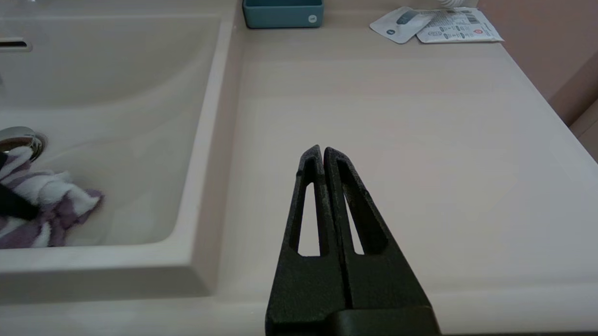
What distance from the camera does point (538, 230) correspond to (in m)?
0.27

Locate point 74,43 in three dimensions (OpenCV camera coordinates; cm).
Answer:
(-29.4, -16.3, 40.7)

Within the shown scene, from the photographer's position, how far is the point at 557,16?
548 mm

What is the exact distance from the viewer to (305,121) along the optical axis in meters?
0.36

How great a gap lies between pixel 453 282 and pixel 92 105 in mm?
505

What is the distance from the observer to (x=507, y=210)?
0.28 meters

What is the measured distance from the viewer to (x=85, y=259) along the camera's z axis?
0.671 ft

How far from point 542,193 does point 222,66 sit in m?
0.35

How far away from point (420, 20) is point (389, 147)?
254 millimetres

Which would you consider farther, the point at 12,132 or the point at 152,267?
the point at 12,132

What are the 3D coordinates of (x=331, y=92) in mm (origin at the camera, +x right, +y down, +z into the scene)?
(41, -93, 387)

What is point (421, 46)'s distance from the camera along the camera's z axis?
445 mm

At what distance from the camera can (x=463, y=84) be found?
0.39 m

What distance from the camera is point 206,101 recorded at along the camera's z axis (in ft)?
1.00

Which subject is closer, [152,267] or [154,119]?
[152,267]

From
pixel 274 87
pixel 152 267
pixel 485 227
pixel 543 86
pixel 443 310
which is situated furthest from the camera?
pixel 543 86

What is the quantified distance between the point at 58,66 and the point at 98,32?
8.0 cm
